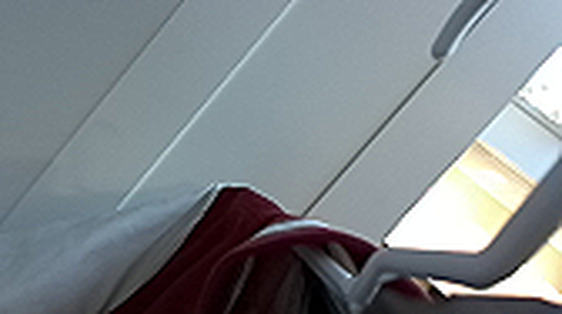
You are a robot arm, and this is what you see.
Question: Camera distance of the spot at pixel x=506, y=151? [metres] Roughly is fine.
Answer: 3.2

